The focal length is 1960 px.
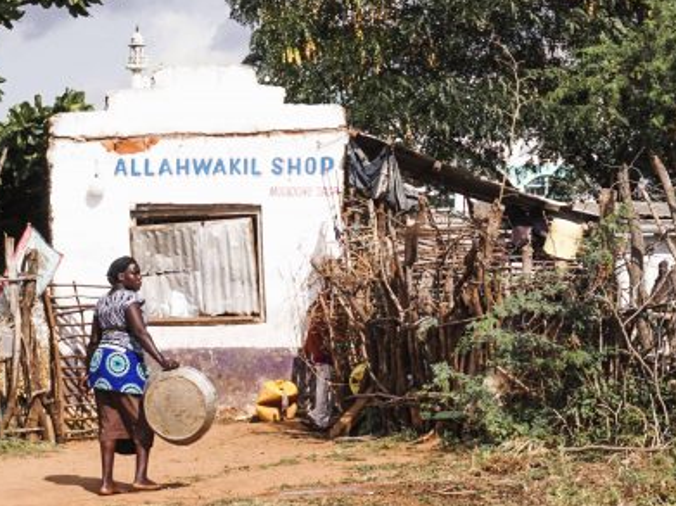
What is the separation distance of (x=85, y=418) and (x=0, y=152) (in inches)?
162

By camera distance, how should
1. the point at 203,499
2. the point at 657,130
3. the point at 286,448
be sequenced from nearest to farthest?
the point at 203,499, the point at 286,448, the point at 657,130

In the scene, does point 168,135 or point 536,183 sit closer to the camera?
point 168,135

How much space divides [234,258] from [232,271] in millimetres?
141

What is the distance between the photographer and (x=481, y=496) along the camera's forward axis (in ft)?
40.9

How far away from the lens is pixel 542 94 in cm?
2742

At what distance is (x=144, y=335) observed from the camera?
12.7m

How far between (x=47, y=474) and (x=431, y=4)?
48.0 feet

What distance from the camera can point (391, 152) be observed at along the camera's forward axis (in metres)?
20.6

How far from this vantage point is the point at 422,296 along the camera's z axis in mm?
16027

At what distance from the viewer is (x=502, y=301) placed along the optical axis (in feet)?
46.5

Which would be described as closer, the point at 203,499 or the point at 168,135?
the point at 203,499

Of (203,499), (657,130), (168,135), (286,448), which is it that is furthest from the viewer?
(657,130)

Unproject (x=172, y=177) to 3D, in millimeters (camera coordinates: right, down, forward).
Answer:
(-1671, -765, 19682)

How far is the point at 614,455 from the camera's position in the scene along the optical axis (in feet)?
42.6

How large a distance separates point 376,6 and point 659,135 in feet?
16.1

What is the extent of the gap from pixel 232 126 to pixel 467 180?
4.10 metres

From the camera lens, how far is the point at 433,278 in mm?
15846

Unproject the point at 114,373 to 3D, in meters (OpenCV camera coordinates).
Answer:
(-1.48, 0.80, 12.94)

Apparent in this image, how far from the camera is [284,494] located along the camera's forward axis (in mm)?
12987

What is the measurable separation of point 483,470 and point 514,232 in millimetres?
6822

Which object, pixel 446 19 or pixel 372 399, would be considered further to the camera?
pixel 446 19

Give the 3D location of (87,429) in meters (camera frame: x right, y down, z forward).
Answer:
(-2.25, 1.59, 17.59)
